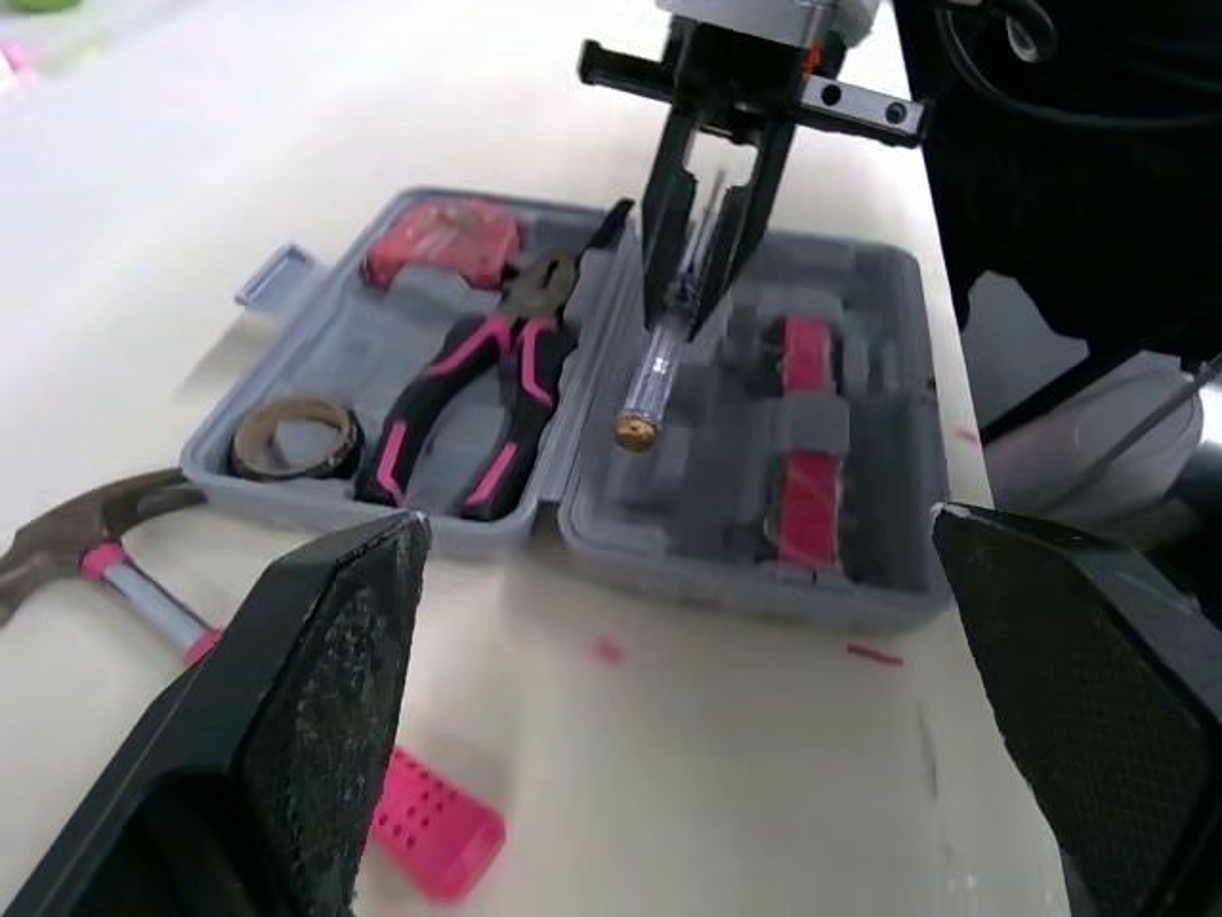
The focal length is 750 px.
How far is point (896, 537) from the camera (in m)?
0.232
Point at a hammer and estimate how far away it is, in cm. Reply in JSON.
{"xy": [73, 539], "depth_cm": 22.8}
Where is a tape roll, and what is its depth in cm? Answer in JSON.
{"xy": [252, 444], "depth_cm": 24.8}
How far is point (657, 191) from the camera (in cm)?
23.1
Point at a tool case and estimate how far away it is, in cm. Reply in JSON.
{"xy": [669, 524], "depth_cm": 23.3}
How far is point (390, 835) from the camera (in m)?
0.170
